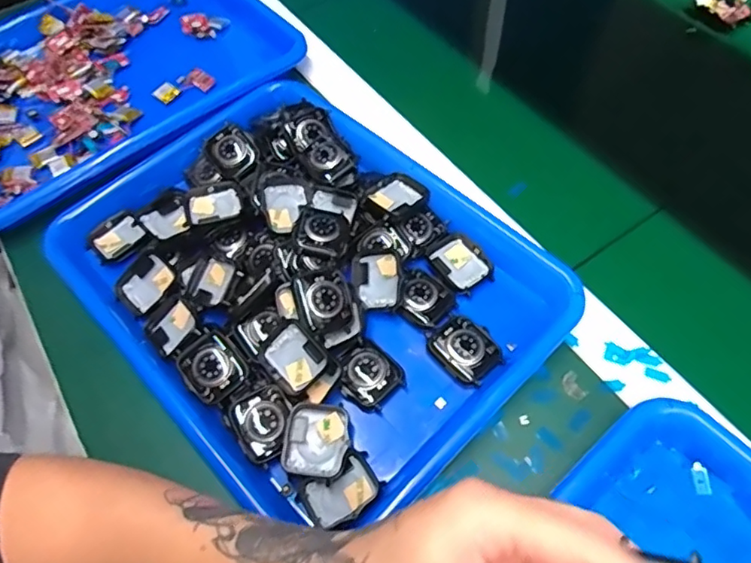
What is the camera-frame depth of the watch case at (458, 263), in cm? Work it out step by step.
Edge pixels: (439, 238), (475, 286)
Actual span across the line of sight ≈ 4.4 cm
Span in pixels = √((475 - 439)² + (286 - 238)²) = 60 px
Focal length ≈ 560 px
Distance = focal length · actual span / span in pixels = 560 · 4.4 / 60 = 41.1 cm
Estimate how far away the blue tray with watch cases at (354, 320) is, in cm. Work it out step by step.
Edge pixels: (187, 132), (450, 461)
Actual span across the line of sight ≈ 30.4 cm
Span in pixels = √((450 - 187)² + (461 - 132)²) = 421 px
Distance = focal length · actual span / span in pixels = 560 · 30.4 / 421 = 40.4 cm
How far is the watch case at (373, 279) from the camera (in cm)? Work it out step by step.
Edge pixels: (376, 251), (376, 309)
Actual span across the line of sight ≈ 4.1 cm
Span in pixels = 309 - 251 = 58 px
Distance = focal length · actual span / span in pixels = 560 · 4.1 / 58 = 39.6 cm
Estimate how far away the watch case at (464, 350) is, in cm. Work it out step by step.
Edge pixels: (442, 325), (488, 373)
Actual span across the line of sight ≈ 4.4 cm
Span in pixels = √((488 - 442)² + (373 - 325)²) = 66 px
Distance = focal length · actual span / span in pixels = 560 · 4.4 / 66 = 37.3 cm
